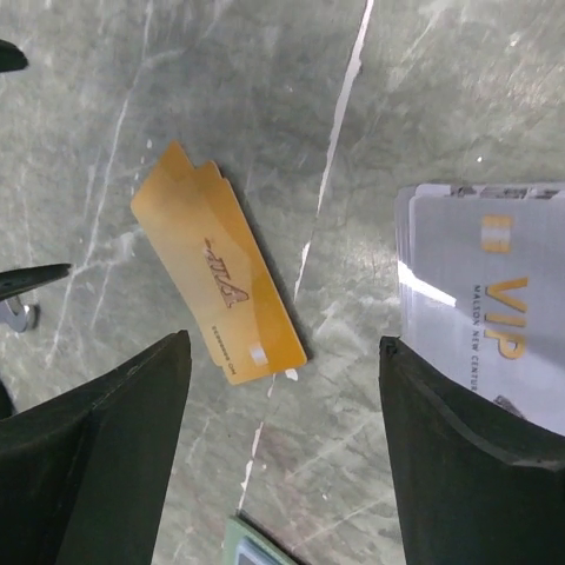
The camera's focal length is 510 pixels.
Should a gripper that must stay clear of the silvery-white card at pixel (505,252) avoid moving right from the orange-gold credit card at pixel (186,206), as seen by the camera? yes
If this photo were mirrored by mistake, on which side of the orange-gold credit card at pixel (186,206) would the silvery-white card at pixel (505,252) appear, right or left? left
First claim: the silvery-white card at pixel (505,252) is nearer the camera than the orange-gold credit card at pixel (186,206). Second claim: the orange-gold credit card at pixel (186,206) is nearer the camera than the silvery-white card at pixel (505,252). Which is false, the first claim or the second claim? the second claim
If this scene were split into depth-ordered layers for compositing, would the layer for the silvery-white card at pixel (505,252) sit below the layer for the orange-gold credit card at pixel (186,206)? no
